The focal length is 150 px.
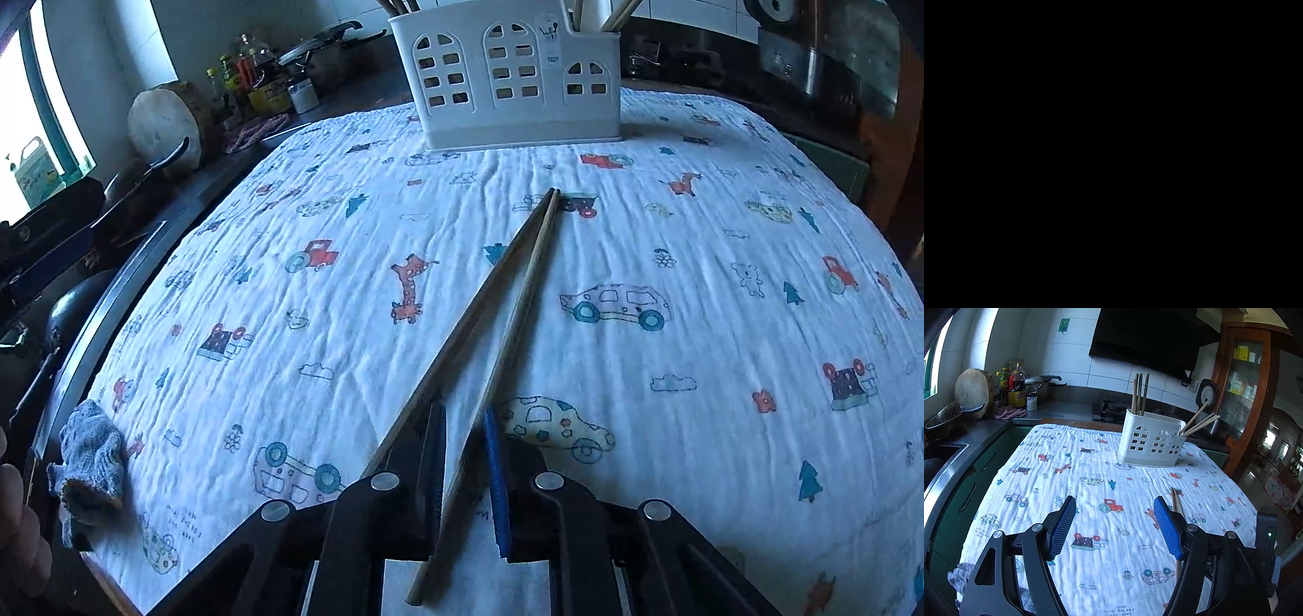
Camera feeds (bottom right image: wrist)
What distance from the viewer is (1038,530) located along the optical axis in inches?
2.67

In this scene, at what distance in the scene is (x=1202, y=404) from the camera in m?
1.09

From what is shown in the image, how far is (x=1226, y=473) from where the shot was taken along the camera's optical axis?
39.14 inches

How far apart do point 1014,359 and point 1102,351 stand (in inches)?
28.02

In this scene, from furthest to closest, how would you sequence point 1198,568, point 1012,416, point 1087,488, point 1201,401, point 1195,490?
1. point 1201,401
2. point 1012,416
3. point 1195,490
4. point 1087,488
5. point 1198,568

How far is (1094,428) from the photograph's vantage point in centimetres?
60.2

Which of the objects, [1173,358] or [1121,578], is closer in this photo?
[1121,578]

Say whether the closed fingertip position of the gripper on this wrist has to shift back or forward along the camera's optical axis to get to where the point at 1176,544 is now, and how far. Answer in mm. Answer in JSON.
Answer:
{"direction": "back", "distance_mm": 63}

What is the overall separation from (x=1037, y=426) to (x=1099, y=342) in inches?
31.75

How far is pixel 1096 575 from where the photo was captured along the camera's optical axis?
155mm

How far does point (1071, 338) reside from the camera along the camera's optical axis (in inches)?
31.10

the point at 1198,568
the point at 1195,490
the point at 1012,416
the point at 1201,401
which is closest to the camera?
the point at 1198,568

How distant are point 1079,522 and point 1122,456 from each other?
22.8 centimetres

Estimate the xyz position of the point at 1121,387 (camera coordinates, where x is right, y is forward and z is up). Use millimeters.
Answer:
(54, 1098, 607)

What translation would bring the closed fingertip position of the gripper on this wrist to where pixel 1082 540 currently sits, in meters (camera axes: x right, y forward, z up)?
(-0.050, 0.068, -0.089)

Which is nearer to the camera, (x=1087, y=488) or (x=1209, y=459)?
(x=1087, y=488)

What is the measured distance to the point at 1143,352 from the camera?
893 mm

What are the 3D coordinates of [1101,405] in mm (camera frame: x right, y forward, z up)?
(-85, 882, 352)

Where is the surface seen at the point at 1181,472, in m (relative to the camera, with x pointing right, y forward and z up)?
(0.211, 0.433, -0.036)

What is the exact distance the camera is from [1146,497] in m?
0.31

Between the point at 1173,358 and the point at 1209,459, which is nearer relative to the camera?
the point at 1209,459

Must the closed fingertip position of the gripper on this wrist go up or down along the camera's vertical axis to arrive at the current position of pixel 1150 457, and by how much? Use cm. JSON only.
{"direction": "up", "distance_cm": 4.6}

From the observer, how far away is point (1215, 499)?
0.34m

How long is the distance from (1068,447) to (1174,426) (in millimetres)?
317

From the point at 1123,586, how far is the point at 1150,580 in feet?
0.14

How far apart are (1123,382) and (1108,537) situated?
1154 mm

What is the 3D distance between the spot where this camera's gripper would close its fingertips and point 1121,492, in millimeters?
180
